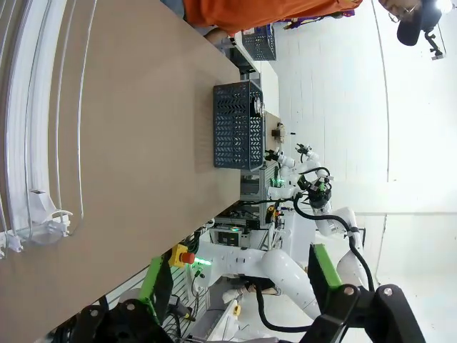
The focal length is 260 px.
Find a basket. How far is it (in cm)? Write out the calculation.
Position in the image: (238, 128)
Edge pixels: (238, 83), (239, 169)
Span in the image = sqrt((239 - 238)**2 + (169 - 83)**2) = 86 px
Actual span ~ 27.5 cm
Distance from the camera = focal length * actual span / span in the image = 260 * 27.5 / 86 = 83.1 cm
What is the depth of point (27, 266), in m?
0.25
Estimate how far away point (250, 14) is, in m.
0.67
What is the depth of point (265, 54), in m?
1.37
